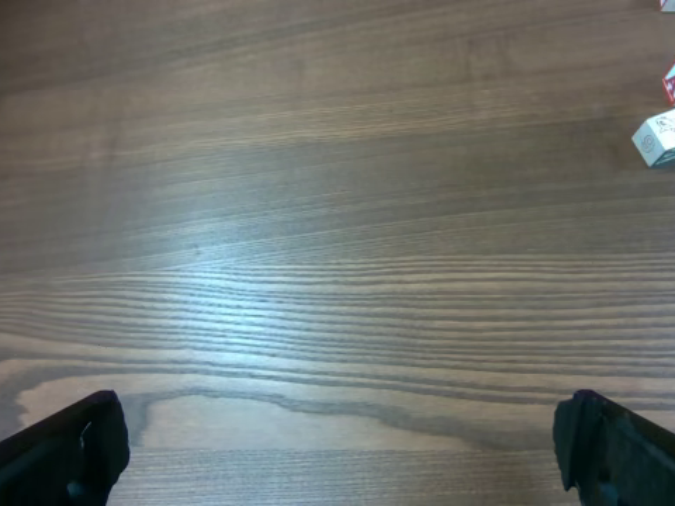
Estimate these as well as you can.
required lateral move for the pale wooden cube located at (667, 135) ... right
